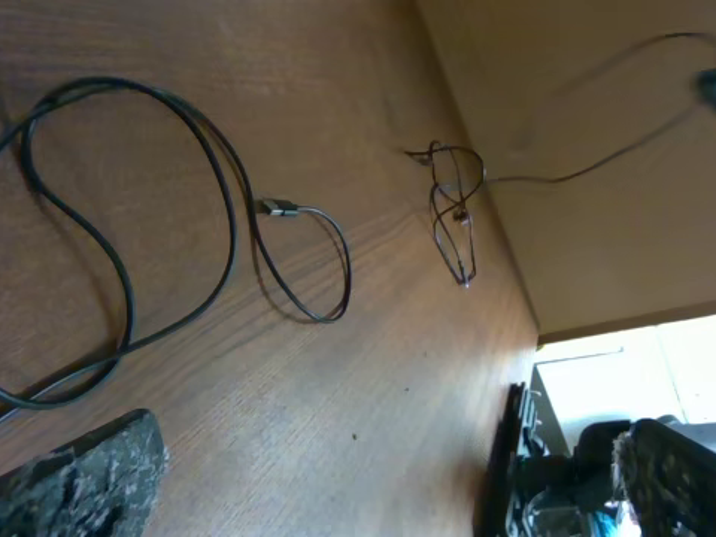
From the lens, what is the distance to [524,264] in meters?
1.021

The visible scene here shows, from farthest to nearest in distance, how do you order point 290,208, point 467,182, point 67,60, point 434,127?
point 467,182 → point 434,127 → point 290,208 → point 67,60

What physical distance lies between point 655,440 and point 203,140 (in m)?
0.311

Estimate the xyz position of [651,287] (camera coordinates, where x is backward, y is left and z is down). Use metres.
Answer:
(-0.925, -0.593, 0.038)

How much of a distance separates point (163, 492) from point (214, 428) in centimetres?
4.2

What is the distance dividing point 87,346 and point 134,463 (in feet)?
0.538

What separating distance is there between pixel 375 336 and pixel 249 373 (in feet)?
0.529

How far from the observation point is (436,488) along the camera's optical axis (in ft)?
1.502

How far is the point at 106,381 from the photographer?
0.232 m

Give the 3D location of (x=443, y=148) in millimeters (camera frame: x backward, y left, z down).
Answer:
(-792, -143, -199)

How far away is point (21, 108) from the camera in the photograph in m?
0.237

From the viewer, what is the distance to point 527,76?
88.0cm

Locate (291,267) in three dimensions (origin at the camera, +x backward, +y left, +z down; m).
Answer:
(-0.371, 0.049, -0.001)

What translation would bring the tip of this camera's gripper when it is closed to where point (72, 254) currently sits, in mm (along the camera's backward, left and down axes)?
(-141, 140, -41)

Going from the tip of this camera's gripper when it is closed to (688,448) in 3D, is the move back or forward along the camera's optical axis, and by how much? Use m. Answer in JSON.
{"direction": "back", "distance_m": 0.020}

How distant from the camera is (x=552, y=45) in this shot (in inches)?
33.19

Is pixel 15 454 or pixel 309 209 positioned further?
pixel 309 209

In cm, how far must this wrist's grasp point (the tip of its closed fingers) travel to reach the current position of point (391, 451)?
34.0

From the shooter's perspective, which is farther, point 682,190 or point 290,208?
point 682,190

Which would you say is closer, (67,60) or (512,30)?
(67,60)

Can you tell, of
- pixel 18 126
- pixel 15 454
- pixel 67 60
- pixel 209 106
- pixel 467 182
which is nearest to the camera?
pixel 15 454

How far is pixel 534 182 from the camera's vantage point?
0.946m

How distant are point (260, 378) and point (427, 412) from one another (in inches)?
9.16

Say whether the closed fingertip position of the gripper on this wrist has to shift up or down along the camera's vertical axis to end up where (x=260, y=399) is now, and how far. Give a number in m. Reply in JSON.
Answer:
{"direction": "down", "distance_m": 0.047}

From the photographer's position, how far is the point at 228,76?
14.67 inches

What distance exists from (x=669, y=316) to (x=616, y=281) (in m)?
0.125

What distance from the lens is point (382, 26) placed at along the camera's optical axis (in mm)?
711
